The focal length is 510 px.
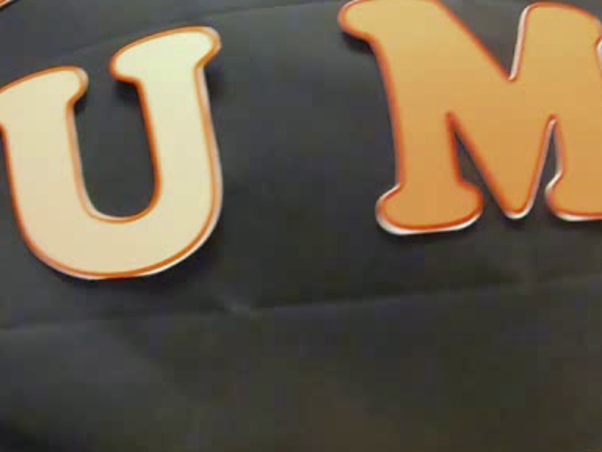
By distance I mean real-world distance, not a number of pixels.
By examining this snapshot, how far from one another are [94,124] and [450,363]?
22.79 inches

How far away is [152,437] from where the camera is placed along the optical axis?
24.68 inches

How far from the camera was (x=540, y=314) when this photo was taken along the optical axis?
625mm

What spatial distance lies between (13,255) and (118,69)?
0.321 m

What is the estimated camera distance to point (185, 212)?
23.30 inches

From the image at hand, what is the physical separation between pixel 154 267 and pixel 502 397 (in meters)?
0.518

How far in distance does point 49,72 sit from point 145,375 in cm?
49.2

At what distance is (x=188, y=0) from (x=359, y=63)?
0.235 metres

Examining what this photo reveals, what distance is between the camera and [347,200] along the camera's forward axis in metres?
0.603

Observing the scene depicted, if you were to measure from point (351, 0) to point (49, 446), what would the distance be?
83.5 centimetres

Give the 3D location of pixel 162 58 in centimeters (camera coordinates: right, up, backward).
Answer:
(-15.8, 24.4, -58.7)

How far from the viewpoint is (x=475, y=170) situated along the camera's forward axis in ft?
1.977

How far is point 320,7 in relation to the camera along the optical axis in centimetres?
59.3

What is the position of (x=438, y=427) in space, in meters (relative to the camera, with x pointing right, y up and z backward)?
(0.209, -0.301, -0.635)

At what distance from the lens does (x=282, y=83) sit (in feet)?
1.950

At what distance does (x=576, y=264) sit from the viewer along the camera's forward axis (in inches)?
24.45

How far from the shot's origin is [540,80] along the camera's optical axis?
1.952 ft

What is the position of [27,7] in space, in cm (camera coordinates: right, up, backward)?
(-36.3, 38.9, -60.0)
